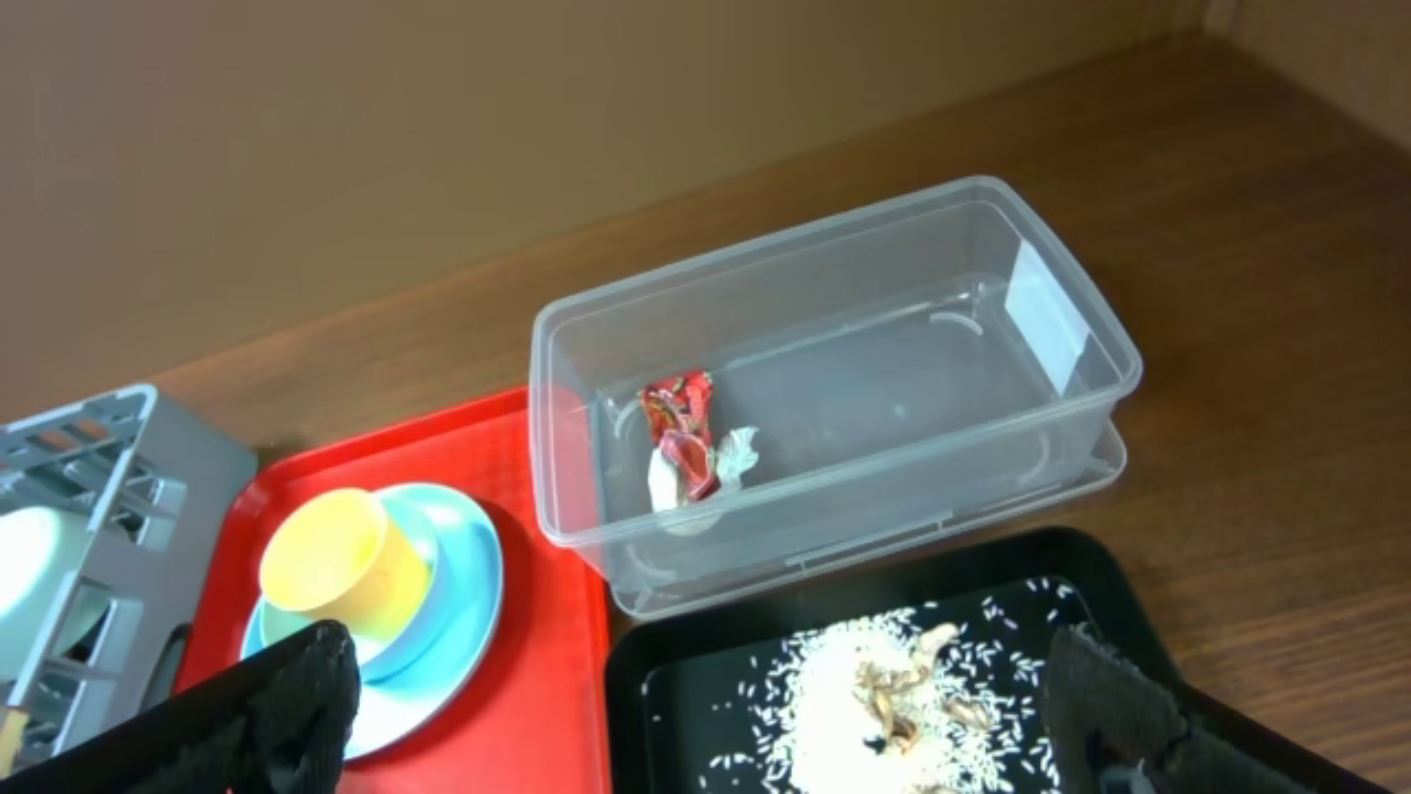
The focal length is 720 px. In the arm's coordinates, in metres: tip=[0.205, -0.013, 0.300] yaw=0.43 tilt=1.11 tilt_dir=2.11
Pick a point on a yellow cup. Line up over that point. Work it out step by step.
Yellow cup: at (345, 572)
Where the gripper would land: below the picture
Error right in the picture: about -0.255 m
Error up in the picture: about 0.137 m
Picture right, in the arm's axes = (cos(yaw), sin(yaw)) = (cos(0.43), sin(0.43)) = (0.909, 0.417)
Picture up, in the arm's axes = (-sin(yaw), cos(yaw)) = (-0.417, 0.909)
Move = error right * picture right + error up * picture up = -0.255 * (0.909, 0.417) + 0.137 * (-0.417, 0.909) = (-0.289, 0.018) m
Target = tip + move = (0.205, -0.013) + (-0.289, 0.018) = (-0.084, 0.005) m
Distance to move = sqrt((-0.289)^2 + 0.018^2) = 0.290 m
Already lined up (within 0.02 m)? 0.290 >= 0.02, so no
